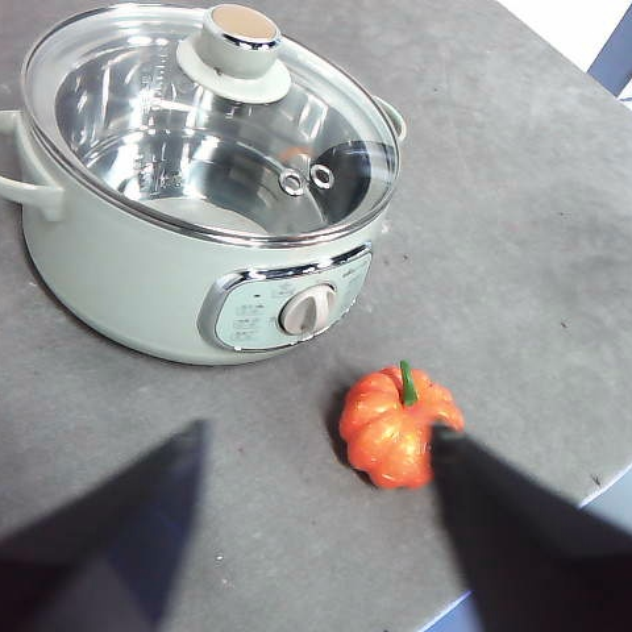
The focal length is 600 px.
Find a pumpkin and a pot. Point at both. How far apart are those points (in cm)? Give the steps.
Pumpkin: pixel (399, 427), depth ≈ 38.3 cm
Pot: pixel (179, 252), depth ≈ 32.3 cm
Offset across the image ≈ 16.5 cm
Depth offset = 38.3 - 32.3 = 6.0 cm
Total distance = √(offset across the image² + depth offset²) = √(16.5² + 6.0²) = 17.6 cm
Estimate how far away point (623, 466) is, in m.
0.48
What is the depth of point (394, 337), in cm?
49.7
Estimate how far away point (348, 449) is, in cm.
40.0
